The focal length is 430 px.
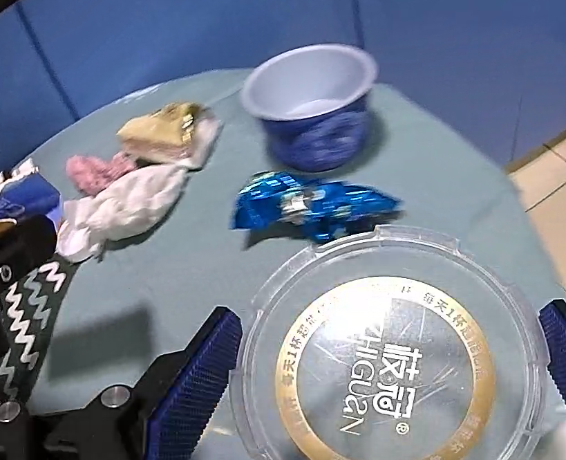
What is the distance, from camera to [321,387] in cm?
10.5

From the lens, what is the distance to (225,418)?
19.2 cm

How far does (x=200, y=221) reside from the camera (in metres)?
0.278

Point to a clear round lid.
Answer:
[390, 380]

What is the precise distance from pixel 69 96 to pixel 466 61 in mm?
609

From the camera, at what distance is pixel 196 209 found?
28.6 centimetres

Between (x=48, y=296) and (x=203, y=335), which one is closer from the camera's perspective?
(x=203, y=335)

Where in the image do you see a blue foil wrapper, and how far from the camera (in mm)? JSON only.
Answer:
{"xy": [314, 204], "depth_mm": 230}

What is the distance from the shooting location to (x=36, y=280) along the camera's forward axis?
29.0cm

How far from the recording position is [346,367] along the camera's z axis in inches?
4.15

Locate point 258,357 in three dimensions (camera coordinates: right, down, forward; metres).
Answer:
(-0.008, 0.034, 0.113)

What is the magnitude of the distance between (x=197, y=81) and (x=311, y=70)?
0.162 metres

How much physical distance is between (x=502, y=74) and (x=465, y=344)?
2.510 feet

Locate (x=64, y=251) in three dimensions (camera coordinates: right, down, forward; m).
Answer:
(-0.163, 0.018, 0.285)

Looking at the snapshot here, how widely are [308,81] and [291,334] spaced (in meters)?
0.232

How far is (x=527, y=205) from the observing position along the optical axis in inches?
35.07

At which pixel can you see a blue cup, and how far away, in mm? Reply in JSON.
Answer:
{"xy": [314, 117], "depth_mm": 234}

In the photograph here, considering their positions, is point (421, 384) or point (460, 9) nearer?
point (421, 384)

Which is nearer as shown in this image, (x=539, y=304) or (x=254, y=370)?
(x=254, y=370)

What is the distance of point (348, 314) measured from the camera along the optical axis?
11.1cm
